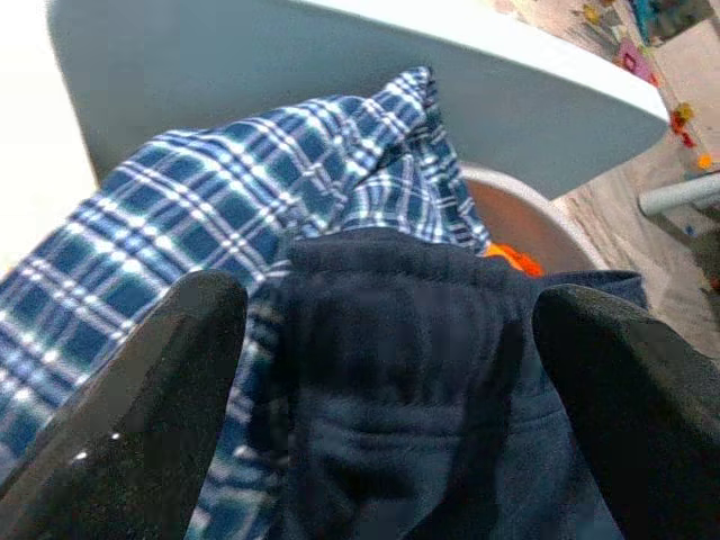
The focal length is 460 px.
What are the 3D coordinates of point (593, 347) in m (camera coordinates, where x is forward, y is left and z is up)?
(0.083, -0.042, -0.014)

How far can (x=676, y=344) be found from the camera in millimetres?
71

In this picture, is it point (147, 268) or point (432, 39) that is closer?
point (147, 268)

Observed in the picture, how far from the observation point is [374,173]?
7.34 inches

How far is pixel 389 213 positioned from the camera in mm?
184

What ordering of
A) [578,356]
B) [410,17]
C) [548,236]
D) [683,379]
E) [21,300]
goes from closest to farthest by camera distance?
[683,379], [578,356], [21,300], [410,17], [548,236]

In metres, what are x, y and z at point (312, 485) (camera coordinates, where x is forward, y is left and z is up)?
(0.102, 0.011, -0.048)

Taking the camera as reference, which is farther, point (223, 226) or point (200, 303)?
point (223, 226)

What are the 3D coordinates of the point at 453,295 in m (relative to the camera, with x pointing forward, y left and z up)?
(0.112, -0.022, -0.006)

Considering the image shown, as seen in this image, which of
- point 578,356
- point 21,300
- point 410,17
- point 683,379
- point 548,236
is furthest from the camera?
point 548,236

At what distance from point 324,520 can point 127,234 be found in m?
0.093

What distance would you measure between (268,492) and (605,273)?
0.234 m

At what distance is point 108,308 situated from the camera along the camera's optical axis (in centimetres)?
12.2

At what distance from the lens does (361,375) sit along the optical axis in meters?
0.107

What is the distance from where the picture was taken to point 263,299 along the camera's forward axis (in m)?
0.121

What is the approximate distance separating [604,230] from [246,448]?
1.373 metres

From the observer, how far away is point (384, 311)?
11.0 cm

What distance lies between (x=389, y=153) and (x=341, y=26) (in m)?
0.051

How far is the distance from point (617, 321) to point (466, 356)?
0.039 meters

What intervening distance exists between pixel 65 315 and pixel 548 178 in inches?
11.53

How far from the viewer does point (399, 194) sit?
18.9 centimetres

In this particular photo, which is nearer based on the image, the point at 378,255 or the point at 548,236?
the point at 378,255

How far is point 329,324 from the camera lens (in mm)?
112
